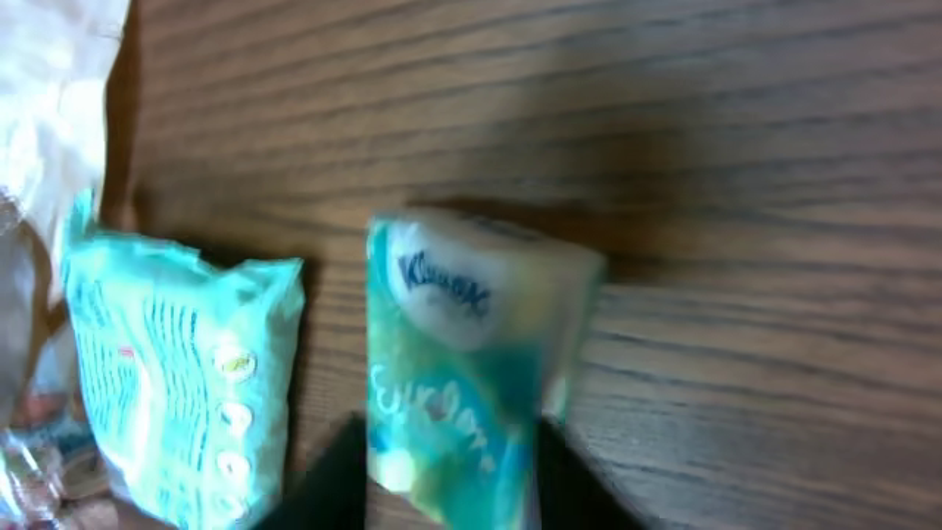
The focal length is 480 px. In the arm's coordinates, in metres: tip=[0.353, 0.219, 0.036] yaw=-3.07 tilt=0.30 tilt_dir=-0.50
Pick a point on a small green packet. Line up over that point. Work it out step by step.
Small green packet: pixel (184, 324)
Where the gripper would land: (465, 437)
Error right in the picture ~ -0.082 m
Error up in the picture ~ 0.010 m
Picture right, in the arm's axes = (cos(yaw), sin(yaw)) = (cos(-3.07), sin(-3.07)) = (-0.997, -0.072)
Picture up, in the arm's axes = (-sin(yaw), cos(yaw)) = (0.072, -0.997)
Move = error right * picture right + error up * picture up = -0.082 * (-0.997, -0.072) + 0.010 * (0.072, -0.997) = (0.082, -0.004) m
Target = tip + move = (0.353, 0.219) + (0.082, -0.004) = (0.435, 0.215) m
Distance to move = sqrt(0.082**2 + (-0.004)**2) = 0.082 m
Lined up before the move (within 0.02 m)? 0.082 >= 0.02, so no
